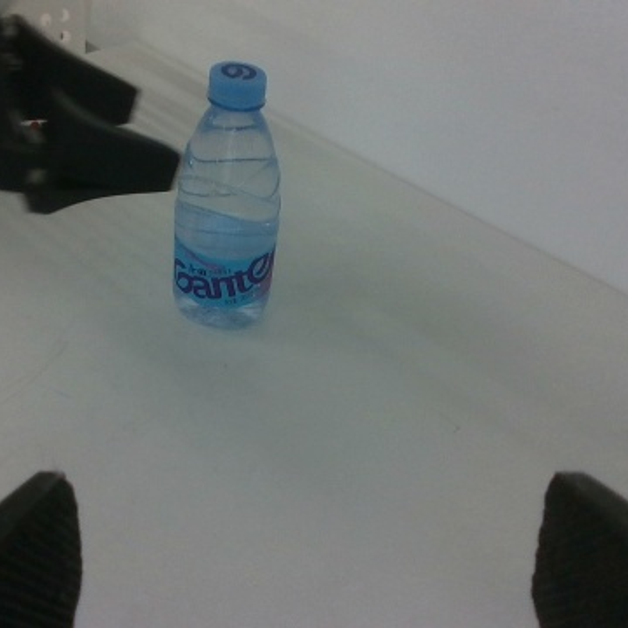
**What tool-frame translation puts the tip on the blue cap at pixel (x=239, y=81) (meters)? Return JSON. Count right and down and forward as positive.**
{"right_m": -0.025, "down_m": -0.041, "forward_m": 0.329}

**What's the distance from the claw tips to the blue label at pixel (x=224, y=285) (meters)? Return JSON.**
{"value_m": 0.378}

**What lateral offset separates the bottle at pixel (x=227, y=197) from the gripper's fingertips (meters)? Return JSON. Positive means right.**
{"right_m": -0.034}

